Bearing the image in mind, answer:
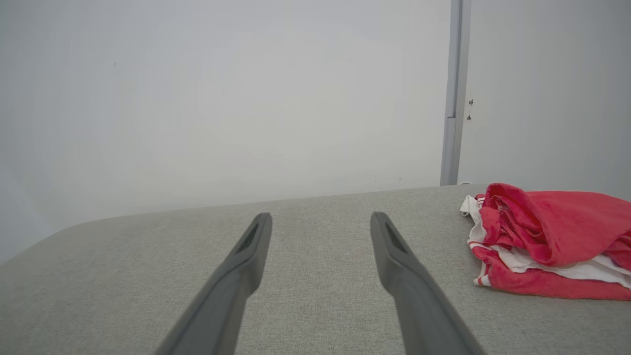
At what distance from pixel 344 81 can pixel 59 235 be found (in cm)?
75.5

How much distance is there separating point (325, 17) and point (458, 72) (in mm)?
337

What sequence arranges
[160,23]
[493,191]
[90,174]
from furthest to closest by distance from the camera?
[90,174] > [160,23] > [493,191]

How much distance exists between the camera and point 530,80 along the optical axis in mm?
591

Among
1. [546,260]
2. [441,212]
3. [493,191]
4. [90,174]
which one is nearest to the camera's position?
[546,260]

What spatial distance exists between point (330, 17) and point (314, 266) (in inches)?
20.21

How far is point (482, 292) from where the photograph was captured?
0.241 meters

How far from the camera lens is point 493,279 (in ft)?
0.772

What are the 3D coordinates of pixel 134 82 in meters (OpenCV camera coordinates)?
(-0.454, -0.236, 0.599)

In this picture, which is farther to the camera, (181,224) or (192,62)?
(192,62)

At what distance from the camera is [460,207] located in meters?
0.393

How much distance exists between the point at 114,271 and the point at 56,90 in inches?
23.35

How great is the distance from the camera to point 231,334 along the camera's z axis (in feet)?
0.220

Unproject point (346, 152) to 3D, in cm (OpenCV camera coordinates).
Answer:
(8.5, -6.3, 65.2)

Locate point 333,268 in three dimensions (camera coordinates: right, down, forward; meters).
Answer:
(0.022, 0.112, 0.295)

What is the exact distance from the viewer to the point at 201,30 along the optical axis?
0.548m

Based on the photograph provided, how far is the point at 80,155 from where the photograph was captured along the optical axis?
27.03 inches

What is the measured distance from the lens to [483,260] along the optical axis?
0.255 m

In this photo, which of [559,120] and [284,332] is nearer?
[284,332]

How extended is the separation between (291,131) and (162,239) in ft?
1.225

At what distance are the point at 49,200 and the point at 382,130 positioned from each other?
106.7 centimetres

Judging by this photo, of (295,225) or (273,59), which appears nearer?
(295,225)

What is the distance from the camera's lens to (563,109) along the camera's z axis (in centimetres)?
61.3
